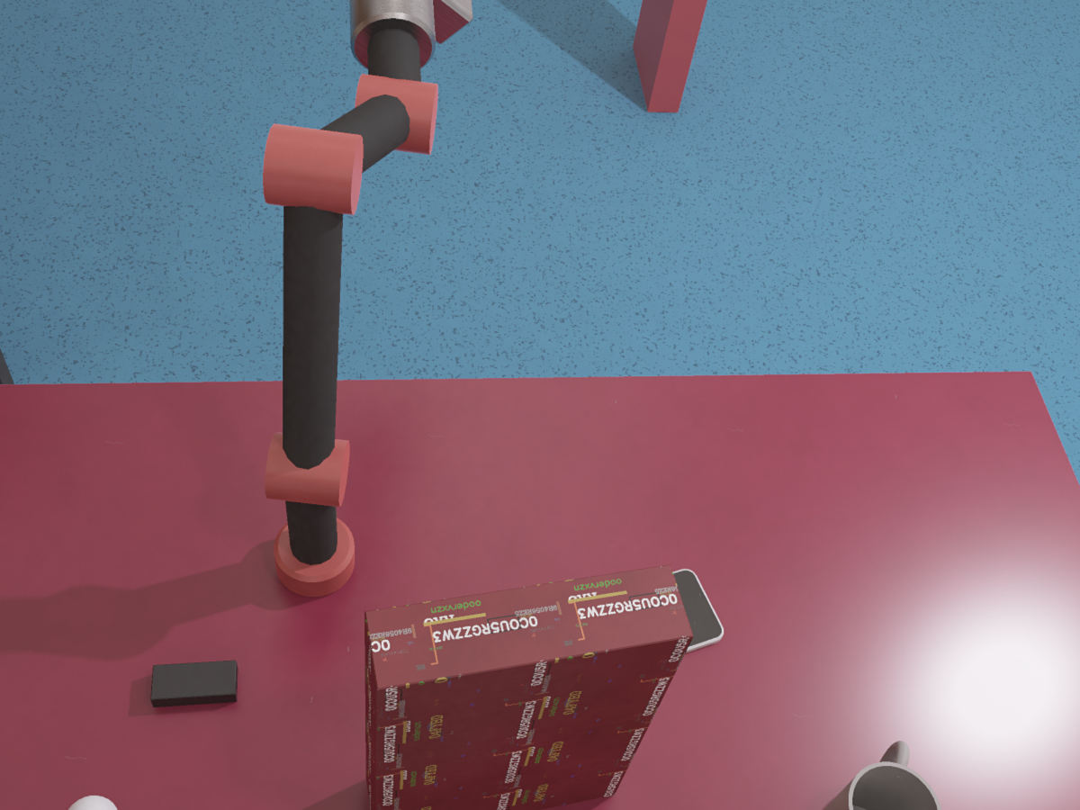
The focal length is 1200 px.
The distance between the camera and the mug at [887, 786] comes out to 95 centimetres.
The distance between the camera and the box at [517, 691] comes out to 75 centimetres.
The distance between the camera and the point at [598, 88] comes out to 251 centimetres.
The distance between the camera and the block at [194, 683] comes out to 98 centimetres.
